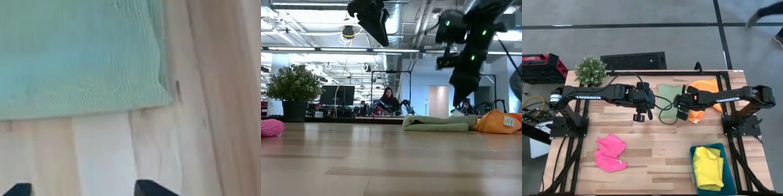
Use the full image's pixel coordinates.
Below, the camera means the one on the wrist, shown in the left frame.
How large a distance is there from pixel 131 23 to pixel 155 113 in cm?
6.9

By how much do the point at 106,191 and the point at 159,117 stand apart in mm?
66

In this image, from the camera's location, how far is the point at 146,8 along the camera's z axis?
1.072 feet

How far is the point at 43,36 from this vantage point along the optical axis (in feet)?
1.119

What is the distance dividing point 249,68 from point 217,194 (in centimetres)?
8.6

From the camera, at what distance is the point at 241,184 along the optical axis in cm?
30.0

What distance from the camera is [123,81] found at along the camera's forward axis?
32.4 centimetres

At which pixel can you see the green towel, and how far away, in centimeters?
(31, 16), 34.6 centimeters

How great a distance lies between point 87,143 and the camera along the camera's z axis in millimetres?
324

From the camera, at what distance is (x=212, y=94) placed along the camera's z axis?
31.0 centimetres

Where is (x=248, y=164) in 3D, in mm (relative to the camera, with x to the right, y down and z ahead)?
(75, 45, 300)

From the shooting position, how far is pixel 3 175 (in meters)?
0.335

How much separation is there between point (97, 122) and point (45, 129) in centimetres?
4.2

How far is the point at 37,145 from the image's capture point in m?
0.332

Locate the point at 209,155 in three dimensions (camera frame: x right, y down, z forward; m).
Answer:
(0.052, 0.040, 0.306)
